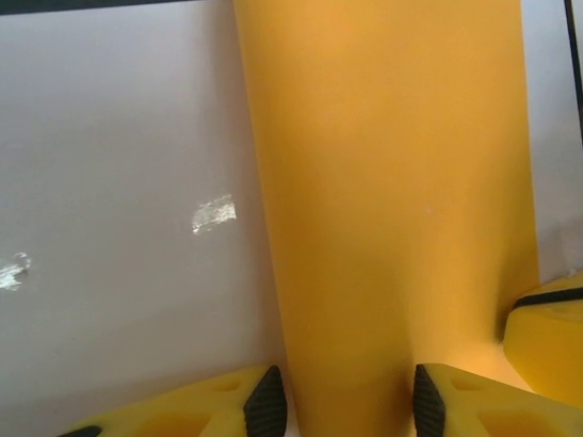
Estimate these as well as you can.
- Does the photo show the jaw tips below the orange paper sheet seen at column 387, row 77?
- yes
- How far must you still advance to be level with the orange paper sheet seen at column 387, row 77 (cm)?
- approx. 2.9 centimetres
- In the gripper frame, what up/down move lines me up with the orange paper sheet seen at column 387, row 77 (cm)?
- up 6.1 centimetres
